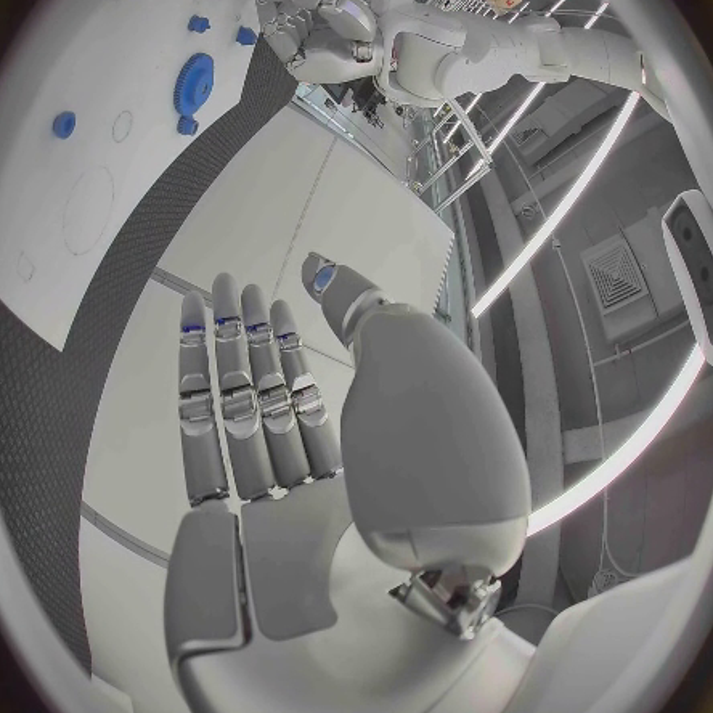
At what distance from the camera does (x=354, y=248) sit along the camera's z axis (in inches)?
39.91

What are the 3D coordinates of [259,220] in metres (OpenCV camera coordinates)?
(-0.440, -0.491, 0.846)

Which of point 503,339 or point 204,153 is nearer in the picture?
point 204,153

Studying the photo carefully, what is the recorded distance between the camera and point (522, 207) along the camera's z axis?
6.836 feet

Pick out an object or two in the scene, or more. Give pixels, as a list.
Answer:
- knob (193,81)

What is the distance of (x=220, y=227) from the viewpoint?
762 millimetres

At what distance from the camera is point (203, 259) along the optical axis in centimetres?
74.7

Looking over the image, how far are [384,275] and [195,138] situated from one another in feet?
3.24

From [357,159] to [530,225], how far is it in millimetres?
2538

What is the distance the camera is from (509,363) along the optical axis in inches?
77.91

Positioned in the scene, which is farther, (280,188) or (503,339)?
(503,339)

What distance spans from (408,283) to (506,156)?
341.3 centimetres

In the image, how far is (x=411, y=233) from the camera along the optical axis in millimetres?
1098

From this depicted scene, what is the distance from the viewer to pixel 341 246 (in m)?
0.99

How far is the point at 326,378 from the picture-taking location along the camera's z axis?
41.77 inches

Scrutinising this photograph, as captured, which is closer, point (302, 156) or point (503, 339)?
point (302, 156)

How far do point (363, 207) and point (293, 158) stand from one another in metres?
0.41

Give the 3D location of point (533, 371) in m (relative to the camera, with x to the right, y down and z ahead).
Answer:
(1.794, 0.136, 1.763)
